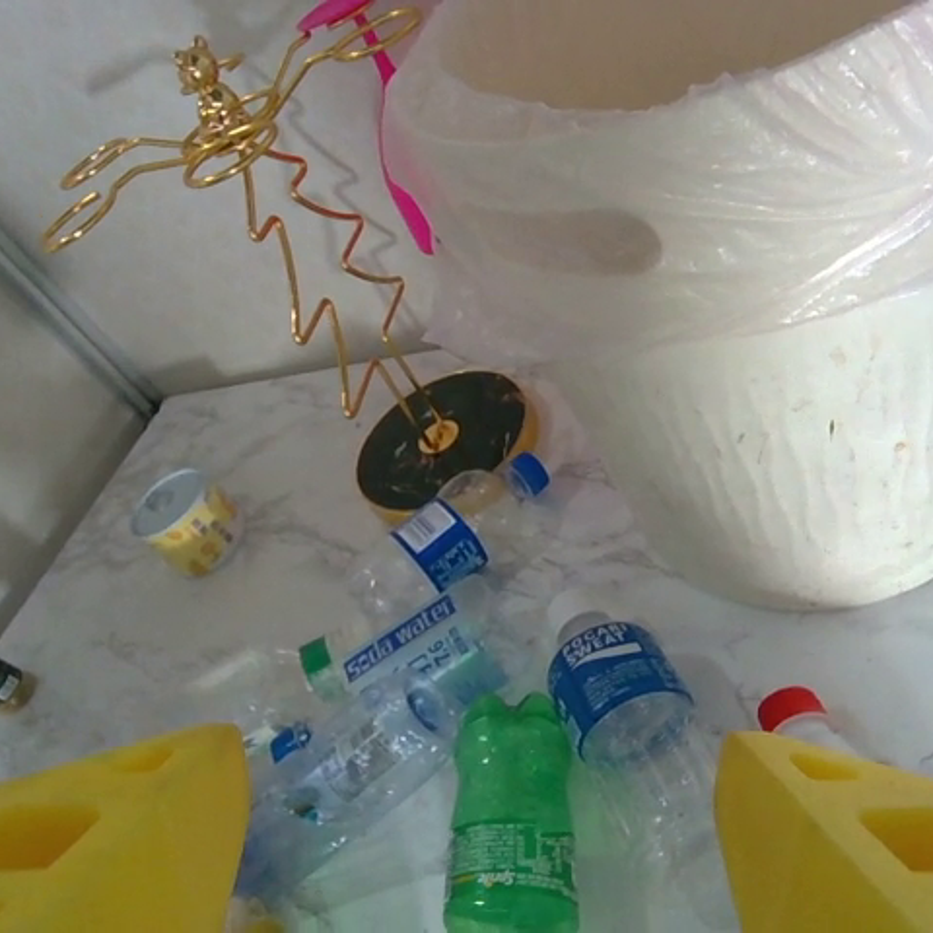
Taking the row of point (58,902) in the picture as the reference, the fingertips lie above it.
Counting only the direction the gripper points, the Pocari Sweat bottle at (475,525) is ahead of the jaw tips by 38.9 centimetres.
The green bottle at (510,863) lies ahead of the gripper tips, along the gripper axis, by 16.2 centimetres.
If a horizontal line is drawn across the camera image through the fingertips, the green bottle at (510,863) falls below it.
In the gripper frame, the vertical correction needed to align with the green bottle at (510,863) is 22.3 centimetres down.
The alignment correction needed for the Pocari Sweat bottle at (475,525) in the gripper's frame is 0.7 centimetres to the left and 17.8 centimetres down.
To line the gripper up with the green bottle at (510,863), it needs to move 1.2 centimetres to the right.
